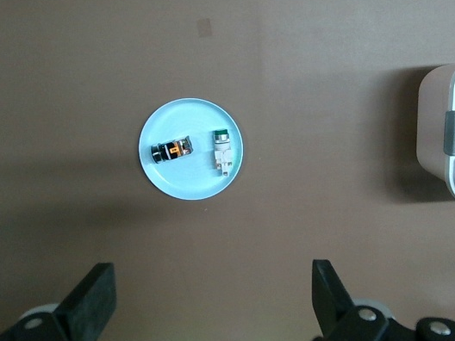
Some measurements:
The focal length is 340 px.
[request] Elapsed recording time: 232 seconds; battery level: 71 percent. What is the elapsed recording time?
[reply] The elapsed recording time is 232 seconds.
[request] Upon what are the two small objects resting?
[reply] A round light blue plate
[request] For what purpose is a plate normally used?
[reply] Serving or holding food
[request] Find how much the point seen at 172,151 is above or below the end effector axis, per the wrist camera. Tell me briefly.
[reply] That's 0.9 cm up, gripper frame.
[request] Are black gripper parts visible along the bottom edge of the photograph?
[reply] Yes, they are.
